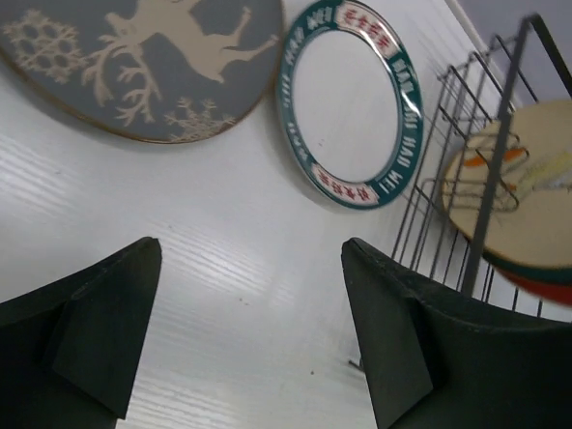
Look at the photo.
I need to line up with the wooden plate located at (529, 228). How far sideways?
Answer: 10.6in right.
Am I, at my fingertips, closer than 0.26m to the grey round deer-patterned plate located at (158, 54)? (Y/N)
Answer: Y.
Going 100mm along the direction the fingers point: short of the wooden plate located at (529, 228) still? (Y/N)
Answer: Y.
